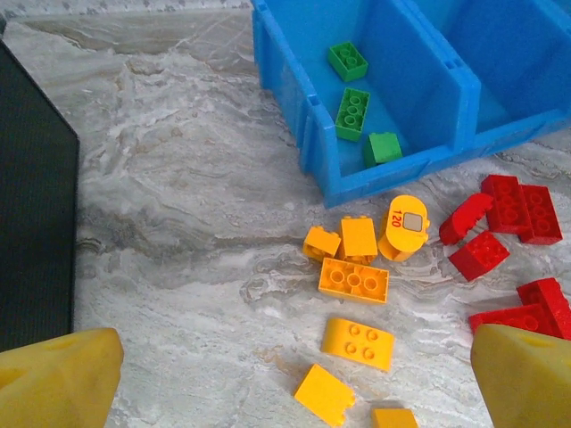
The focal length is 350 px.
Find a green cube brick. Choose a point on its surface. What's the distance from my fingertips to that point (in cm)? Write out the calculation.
Where the fingertips would meet: at (294, 346), depth ≈ 9.3 cm
Green cube brick: at (381, 149), depth ≈ 38.1 cm
Ahead = object depth − fingertip depth = 38.1 − 9.3 = 28.8 cm
Right of the fingertips ≈ 9.8 cm
Down from the fingertips ≈ -10.6 cm
Total distance = √(ahead² + right² + down²) = √(28.8² + 9.8² + (-10.6)²) = 32.2 cm
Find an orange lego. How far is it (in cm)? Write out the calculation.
Pixel: (351, 341)
Edge pixels: (325, 332), (392, 353)
Size in the image = √((392 − 325)² + (353 − 332)²) = 70 px
Physical size ≈ 6.1 cm
Depth = focal length × physical size ÷ size in the image = 350 × 6.1 ÷ 70 = 30.5 cm
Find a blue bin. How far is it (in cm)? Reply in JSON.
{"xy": [467, 79], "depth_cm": 32.5}
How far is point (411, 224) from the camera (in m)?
0.348
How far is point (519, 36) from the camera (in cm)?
40.9
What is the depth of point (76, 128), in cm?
41.8
